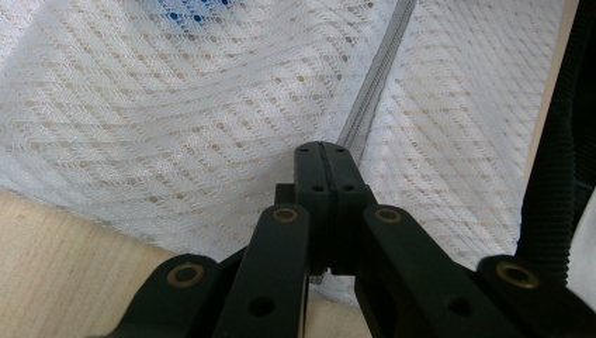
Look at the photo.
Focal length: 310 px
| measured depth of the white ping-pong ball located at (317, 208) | no white ping-pong ball visible |
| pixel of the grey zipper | (380, 85) |
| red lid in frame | NO |
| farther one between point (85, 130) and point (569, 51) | point (569, 51) |
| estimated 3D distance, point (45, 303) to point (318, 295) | 8.3 centimetres |
